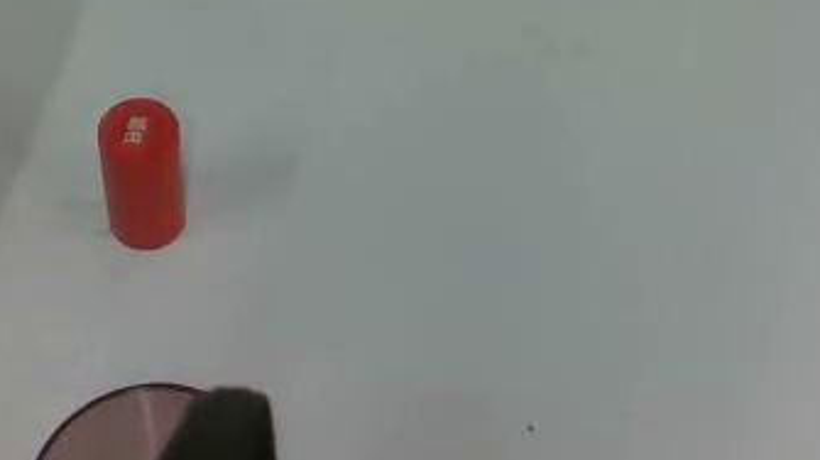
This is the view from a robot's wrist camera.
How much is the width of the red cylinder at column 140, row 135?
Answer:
Approximately 0.028 meters.
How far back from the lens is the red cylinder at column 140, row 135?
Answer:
Approximately 0.526 meters.
